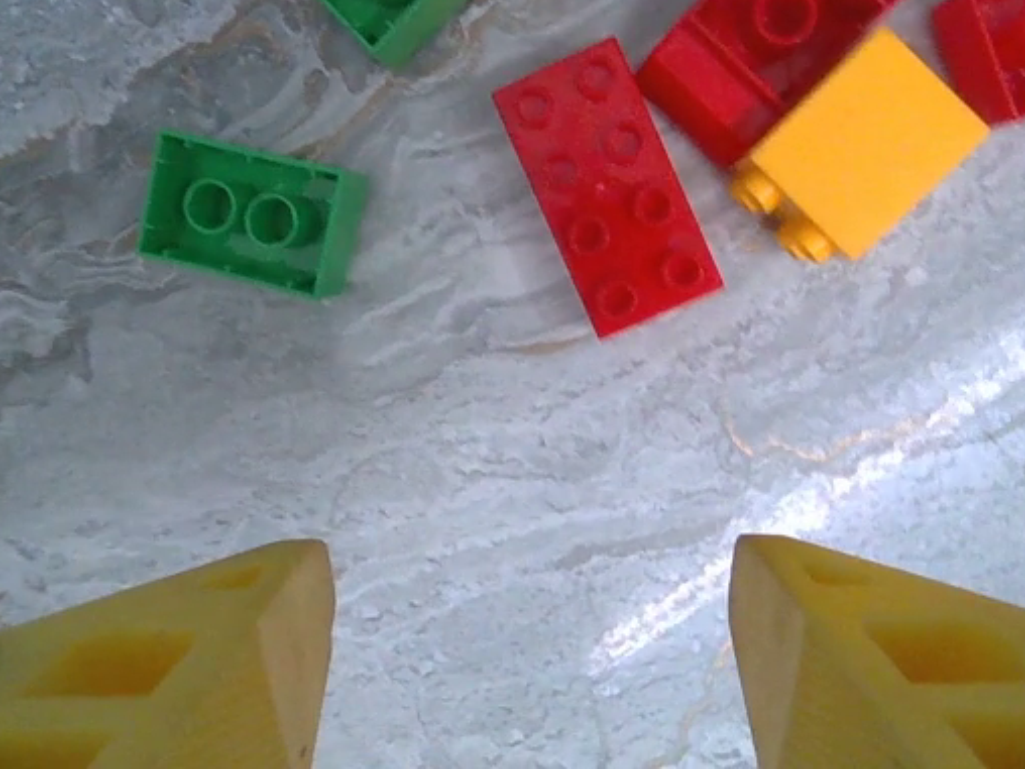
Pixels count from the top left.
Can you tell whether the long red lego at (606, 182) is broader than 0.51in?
Yes.
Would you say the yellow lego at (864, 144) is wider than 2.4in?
No.
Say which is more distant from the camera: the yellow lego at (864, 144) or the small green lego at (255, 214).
the small green lego
